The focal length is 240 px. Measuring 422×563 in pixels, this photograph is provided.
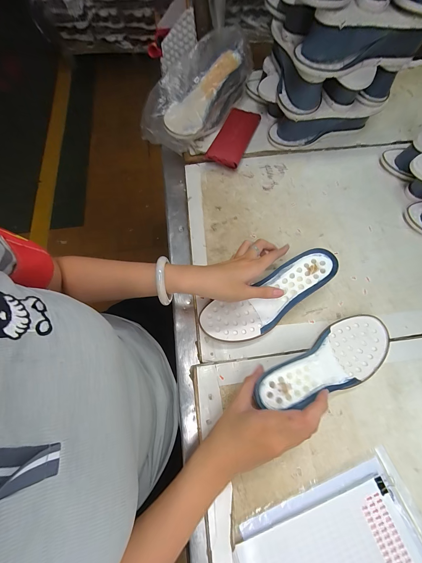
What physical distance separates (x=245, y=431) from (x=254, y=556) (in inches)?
6.28

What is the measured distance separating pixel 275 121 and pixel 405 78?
0.395m

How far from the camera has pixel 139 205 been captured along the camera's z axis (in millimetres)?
1544

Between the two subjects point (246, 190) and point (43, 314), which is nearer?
point (43, 314)

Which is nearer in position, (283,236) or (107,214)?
(283,236)

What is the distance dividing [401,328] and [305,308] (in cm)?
16.1

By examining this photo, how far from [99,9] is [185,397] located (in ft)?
8.249

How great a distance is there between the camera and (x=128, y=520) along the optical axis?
0.642 ft

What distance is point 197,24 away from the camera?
0.502m

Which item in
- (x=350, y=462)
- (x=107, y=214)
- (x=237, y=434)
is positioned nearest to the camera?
(x=237, y=434)

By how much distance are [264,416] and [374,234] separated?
0.406 meters

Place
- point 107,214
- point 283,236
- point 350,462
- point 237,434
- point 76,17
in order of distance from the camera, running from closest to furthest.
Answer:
point 237,434 → point 350,462 → point 283,236 → point 107,214 → point 76,17

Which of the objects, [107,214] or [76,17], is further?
[76,17]

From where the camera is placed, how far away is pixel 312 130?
0.527 metres

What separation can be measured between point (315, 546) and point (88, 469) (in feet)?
1.027

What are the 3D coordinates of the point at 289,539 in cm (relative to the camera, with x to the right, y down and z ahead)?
(9.9, 32.2, 29.0)

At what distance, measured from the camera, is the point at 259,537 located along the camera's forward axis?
292 mm

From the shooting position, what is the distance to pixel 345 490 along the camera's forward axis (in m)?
0.308

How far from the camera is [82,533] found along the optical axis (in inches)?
6.32

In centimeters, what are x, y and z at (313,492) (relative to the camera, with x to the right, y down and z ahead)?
(13.7, 28.3, 31.2)

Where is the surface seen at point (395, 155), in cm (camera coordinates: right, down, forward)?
(40.5, -27.4, 52.4)

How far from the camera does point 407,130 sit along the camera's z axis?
0.560 meters

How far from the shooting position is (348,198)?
1.625 ft
